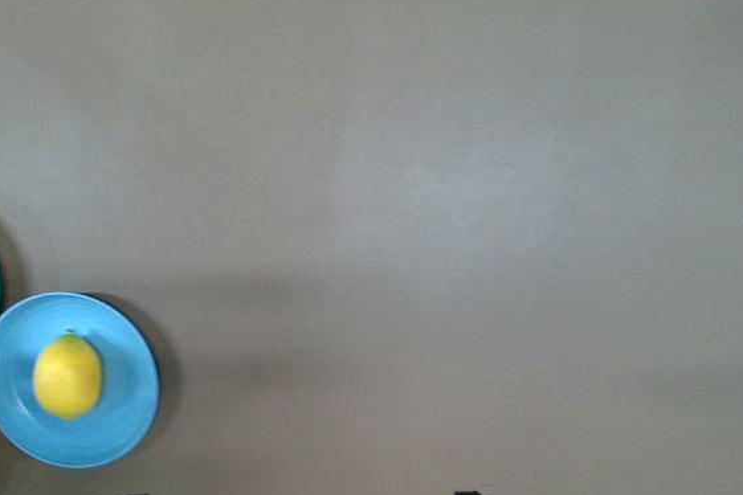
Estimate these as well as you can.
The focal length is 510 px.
**How wide does the hand have to open to take the lemon at (68, 371)? Roughly is fine.**
It measures about 7 centimeters.

**What is the distance between the camera and the blue plate at (98, 437)? Roughly is fine.**
I'd say 57 centimeters.

**Next, the distance between the blue plate at (98, 437) and the lemon at (68, 371). Roughly is fine.**
approx 10 centimeters

